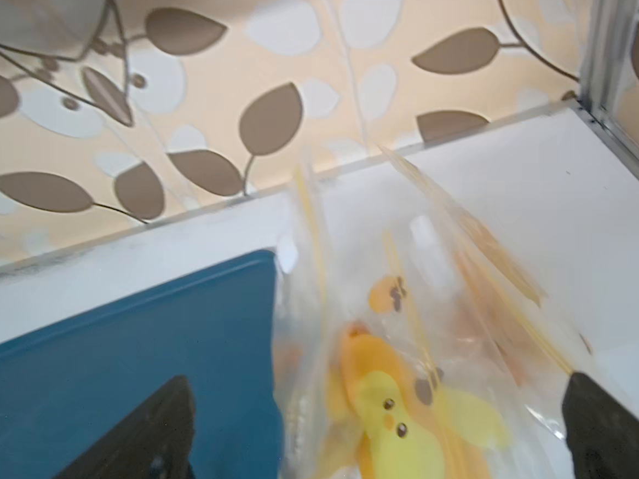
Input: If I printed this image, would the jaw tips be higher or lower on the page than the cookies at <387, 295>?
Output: lower
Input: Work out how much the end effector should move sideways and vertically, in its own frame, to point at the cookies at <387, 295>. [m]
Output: 0.01 metres to the right, 0.16 metres down
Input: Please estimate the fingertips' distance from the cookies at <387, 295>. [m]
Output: about 0.27 metres
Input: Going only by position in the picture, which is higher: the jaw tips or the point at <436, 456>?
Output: the jaw tips
